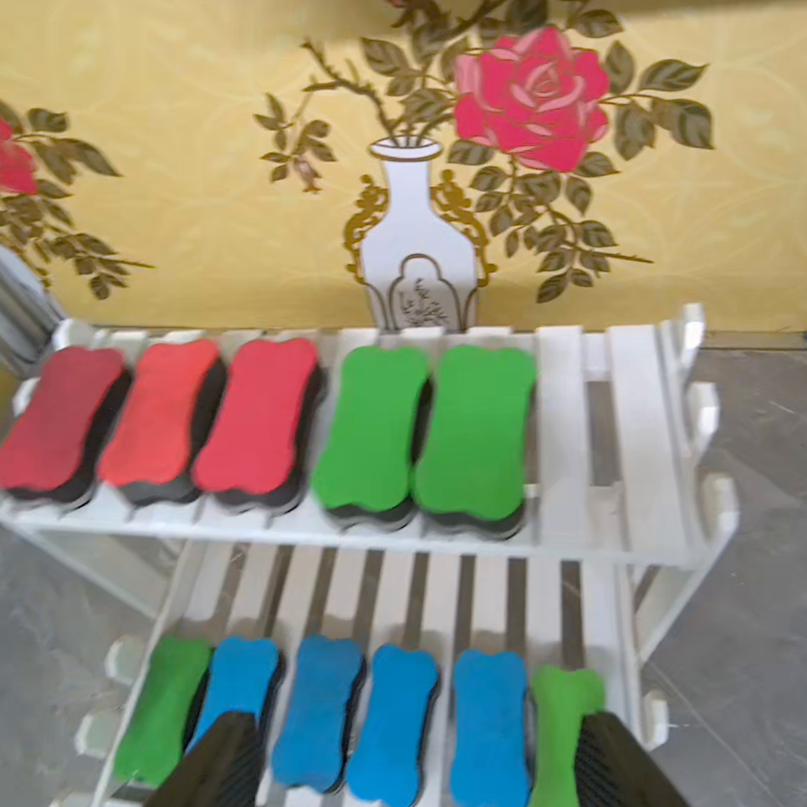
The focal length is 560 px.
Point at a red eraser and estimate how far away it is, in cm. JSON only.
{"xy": [46, 456], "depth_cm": 23.3}
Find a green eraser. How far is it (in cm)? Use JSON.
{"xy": [569, 693], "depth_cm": 29.0}
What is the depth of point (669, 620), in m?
0.249
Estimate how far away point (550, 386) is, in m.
0.241
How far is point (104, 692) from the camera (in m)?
0.475
